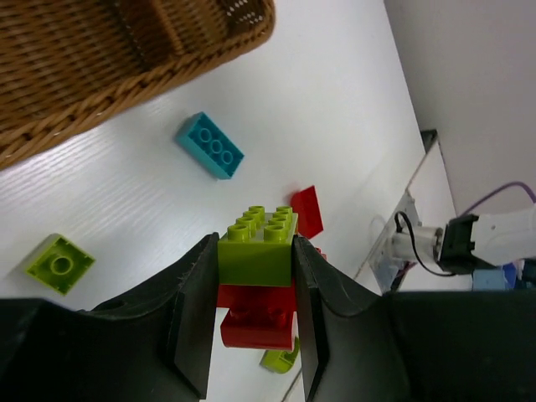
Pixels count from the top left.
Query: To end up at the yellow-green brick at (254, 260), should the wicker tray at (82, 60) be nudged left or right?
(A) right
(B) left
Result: (A)
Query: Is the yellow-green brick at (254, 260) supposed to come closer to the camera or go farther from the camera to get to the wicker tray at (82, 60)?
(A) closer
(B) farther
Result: (B)
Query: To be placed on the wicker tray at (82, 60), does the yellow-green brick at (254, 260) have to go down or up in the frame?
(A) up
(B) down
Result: (A)
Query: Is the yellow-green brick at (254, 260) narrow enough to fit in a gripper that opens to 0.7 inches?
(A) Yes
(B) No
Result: (B)
